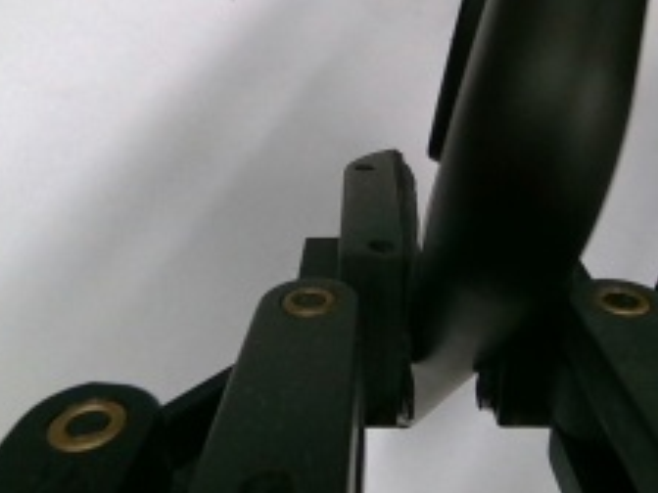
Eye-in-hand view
(1) Are the camera and the point at [201, 309] separated by more than 28 cm? True or false?
Solution: False
(2) From the camera's point of view, which is nearer: the black phone case near [539, 107] or the point at [204, 198]?
Solution: The black phone case near [539, 107]
(3) the depth at the point at [4, 42]? No need to be exact.
Solution: Approx. 23 cm
(4) dist the point at [280, 159] to the black phone case near [539, 107]? No need to be exact.
Solution: Approx. 19 cm
(5) I wonder if the point at [409, 476] is further away from the camera than the point at [644, 212]. True or false?
Solution: False
(6) how far away is the point at [192, 57] from the camera in this shot
No need to be exact.
Solution: Approx. 24 cm
(7) Determine whether the point at [280, 159] is located at a distance greater than 53 cm from the camera. True or false?
Solution: False
